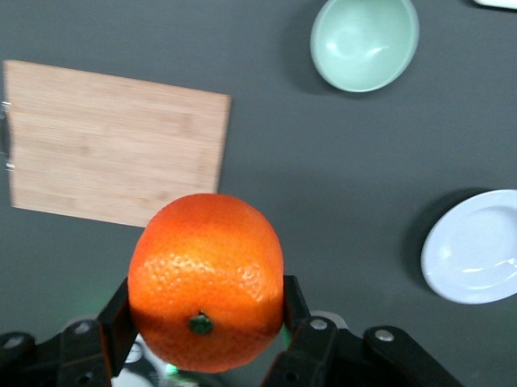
Does the wooden cutting board measure less than 50 centimeters from side to side? True or false? True.
What is the true 3D distance from the orange at 207,266 to the wooden cutting board at 106,149 in centimeters? Leave out the unit. 46.7
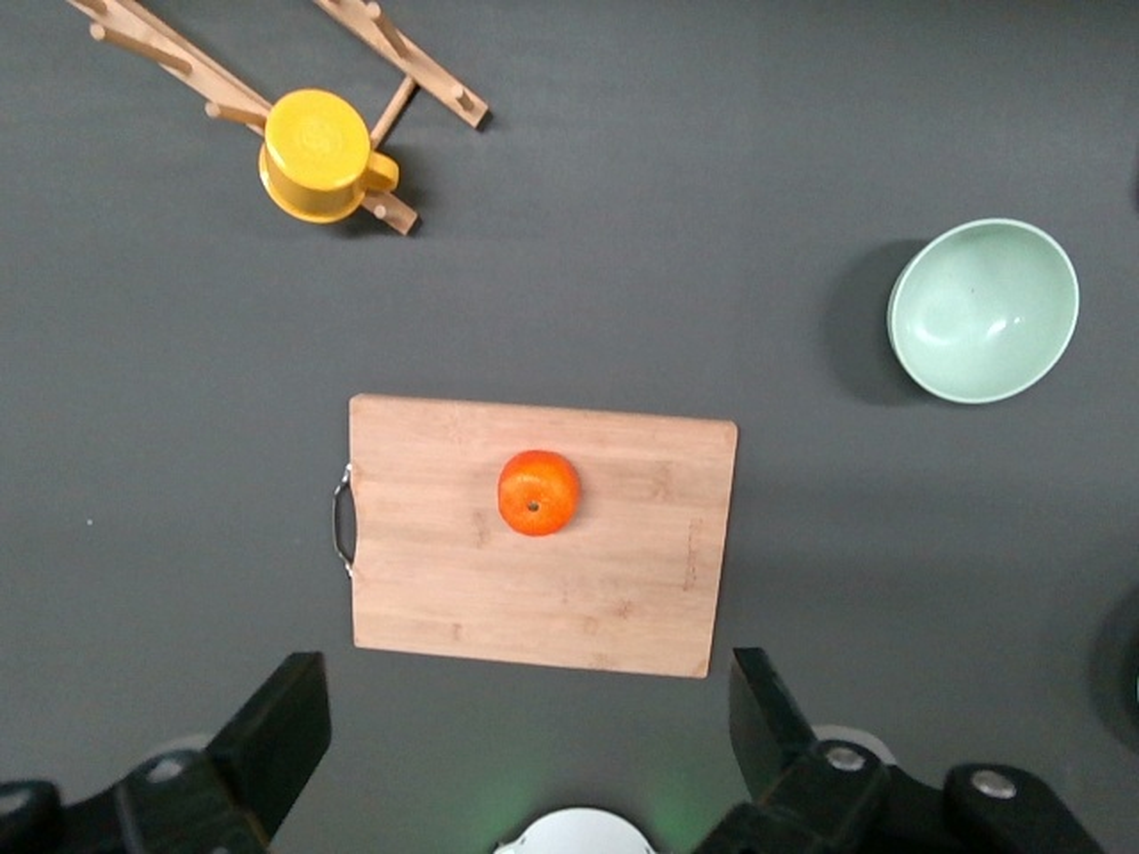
Does the orange measure less than 11 centimeters from side to side? True or false? True.
What is the true 3D distance from the orange at 540,488 to the wooden cutting board at 614,591 in centimeters? Leave out the unit. 13.9
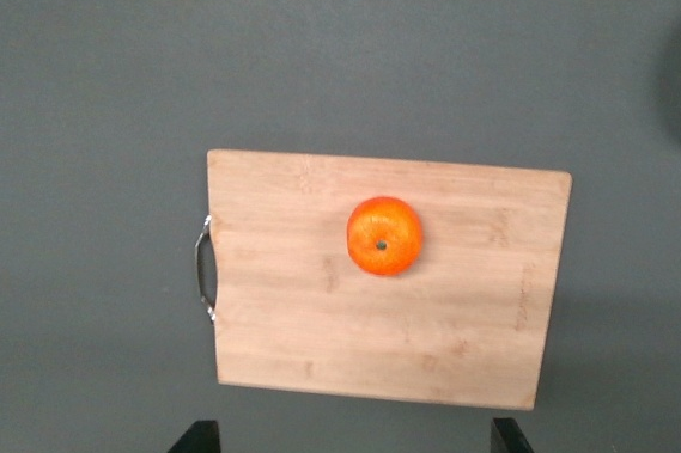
What is the true 3D distance from the wooden cutting board at 450,329 to the orange at 384,232 in centimeters? Leave out the unit. 13.4
